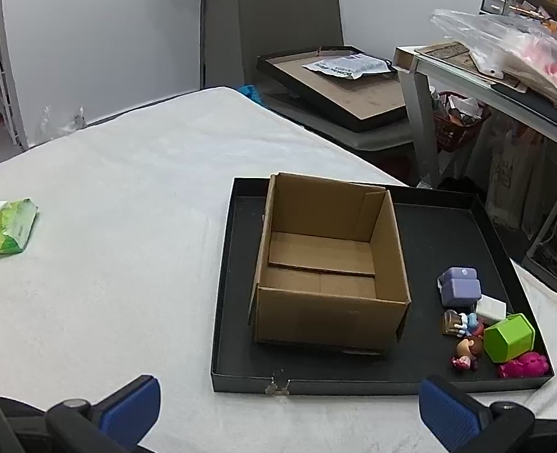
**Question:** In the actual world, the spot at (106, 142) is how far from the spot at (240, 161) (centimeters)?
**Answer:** Approximately 27.7 cm.

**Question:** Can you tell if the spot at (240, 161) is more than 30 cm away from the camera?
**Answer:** Yep.

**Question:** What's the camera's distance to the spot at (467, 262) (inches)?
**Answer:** It's about 21.8 in away.

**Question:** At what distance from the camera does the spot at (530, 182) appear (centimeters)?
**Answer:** 79.1 cm, roughly.

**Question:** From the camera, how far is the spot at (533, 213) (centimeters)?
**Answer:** About 80.8 cm from the camera.

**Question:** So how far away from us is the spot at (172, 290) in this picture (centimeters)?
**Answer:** 48.0 cm or so.

